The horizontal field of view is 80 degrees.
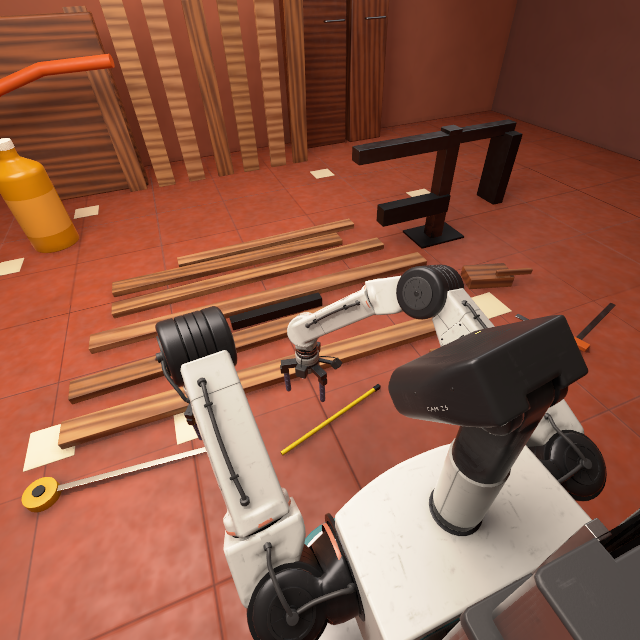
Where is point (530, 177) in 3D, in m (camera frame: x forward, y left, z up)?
(2.945, -1.629, 1.103)

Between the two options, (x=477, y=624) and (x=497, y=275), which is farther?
(x=497, y=275)

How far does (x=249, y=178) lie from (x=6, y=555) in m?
2.758

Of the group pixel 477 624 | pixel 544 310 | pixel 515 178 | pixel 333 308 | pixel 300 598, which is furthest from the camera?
pixel 515 178

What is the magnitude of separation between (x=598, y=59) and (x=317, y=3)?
93.78 inches

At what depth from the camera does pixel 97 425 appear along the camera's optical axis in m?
1.369

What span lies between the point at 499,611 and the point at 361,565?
0.808ft

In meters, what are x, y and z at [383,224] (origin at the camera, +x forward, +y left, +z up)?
(2.073, -0.346, 0.520)

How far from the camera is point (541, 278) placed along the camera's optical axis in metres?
1.988

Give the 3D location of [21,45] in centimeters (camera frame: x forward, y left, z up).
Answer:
(233.1, 182.8, 168.1)

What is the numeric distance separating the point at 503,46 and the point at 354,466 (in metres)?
4.628

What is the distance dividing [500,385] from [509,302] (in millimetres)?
1753

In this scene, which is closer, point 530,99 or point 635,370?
point 635,370

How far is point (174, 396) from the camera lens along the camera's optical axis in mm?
1455

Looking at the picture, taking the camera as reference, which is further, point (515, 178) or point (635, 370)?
point (515, 178)

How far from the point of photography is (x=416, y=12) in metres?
3.448

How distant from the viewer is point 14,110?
98.52 inches

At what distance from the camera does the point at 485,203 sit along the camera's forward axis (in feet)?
8.679

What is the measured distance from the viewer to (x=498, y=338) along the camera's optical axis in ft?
1.094

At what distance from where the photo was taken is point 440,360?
341mm

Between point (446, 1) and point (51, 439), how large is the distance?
4.493m

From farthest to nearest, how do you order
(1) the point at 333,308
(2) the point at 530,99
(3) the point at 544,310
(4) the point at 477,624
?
(2) the point at 530,99
(3) the point at 544,310
(1) the point at 333,308
(4) the point at 477,624

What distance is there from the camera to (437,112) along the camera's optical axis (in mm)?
4128
